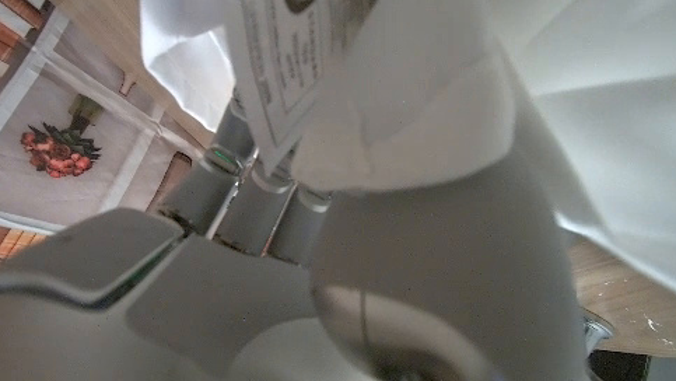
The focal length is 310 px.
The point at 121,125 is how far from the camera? 47.9cm.
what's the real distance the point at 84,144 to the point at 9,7 17.1cm.
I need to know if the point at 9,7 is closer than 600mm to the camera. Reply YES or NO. YES.
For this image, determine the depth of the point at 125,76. 46.0cm.
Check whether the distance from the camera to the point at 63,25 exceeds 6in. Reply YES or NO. YES.
